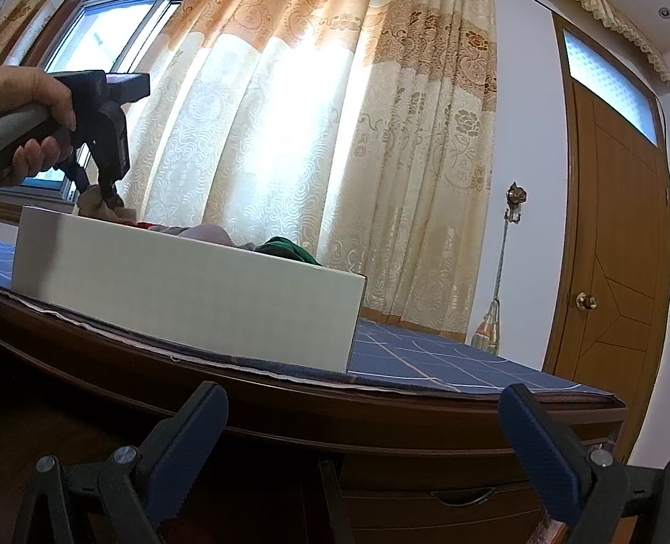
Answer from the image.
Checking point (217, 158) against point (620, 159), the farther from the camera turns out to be point (620, 159).
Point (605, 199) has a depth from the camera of 945 mm.
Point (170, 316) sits 243 mm from the camera.
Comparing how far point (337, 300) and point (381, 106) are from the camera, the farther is point (381, 106).
